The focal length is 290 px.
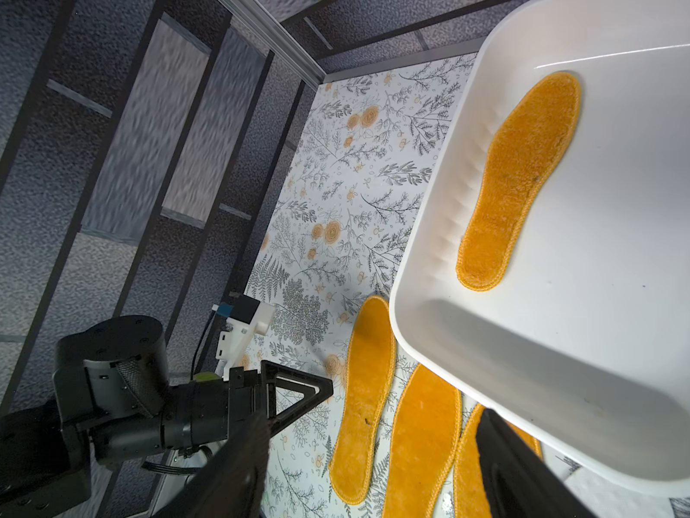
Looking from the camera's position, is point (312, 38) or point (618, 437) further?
point (312, 38)

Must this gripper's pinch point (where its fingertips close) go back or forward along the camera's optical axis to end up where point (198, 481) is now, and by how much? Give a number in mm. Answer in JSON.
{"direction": "back", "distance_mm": 24}

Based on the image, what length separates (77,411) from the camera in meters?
0.25

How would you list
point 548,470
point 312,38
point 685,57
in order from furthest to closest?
point 312,38 > point 685,57 > point 548,470

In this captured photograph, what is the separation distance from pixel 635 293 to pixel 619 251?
3.5 cm

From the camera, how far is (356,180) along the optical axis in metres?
0.49

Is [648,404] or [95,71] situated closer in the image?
[648,404]

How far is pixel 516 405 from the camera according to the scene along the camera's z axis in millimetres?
217

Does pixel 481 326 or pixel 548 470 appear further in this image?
pixel 481 326

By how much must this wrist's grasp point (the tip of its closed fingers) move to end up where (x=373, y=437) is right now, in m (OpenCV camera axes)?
(0.027, 0.149, 0.252)

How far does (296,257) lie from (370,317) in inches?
8.37

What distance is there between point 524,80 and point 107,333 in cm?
48.1

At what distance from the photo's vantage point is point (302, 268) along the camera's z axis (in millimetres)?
529

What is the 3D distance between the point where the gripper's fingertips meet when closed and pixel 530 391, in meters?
0.23

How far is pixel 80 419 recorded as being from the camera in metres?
0.25

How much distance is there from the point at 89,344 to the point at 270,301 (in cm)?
32.9

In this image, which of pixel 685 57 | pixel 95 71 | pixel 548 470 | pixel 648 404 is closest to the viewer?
pixel 548 470

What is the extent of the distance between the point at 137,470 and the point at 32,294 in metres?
0.41

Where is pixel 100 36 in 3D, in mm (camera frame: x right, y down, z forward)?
(-364, -311, 471)

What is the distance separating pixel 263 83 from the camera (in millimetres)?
634

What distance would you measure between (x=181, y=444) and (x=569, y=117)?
47.7 cm

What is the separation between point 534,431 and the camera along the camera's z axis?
193 mm

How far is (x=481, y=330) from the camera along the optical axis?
0.30 metres

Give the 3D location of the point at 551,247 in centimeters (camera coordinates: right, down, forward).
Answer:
(20.4, -1.0, 26.8)

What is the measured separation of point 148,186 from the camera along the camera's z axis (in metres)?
0.55

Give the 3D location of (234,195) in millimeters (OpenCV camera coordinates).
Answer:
(-234, -126, 646)

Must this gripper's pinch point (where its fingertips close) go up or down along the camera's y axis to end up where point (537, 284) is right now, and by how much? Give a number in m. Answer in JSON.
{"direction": "up", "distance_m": 0.028}
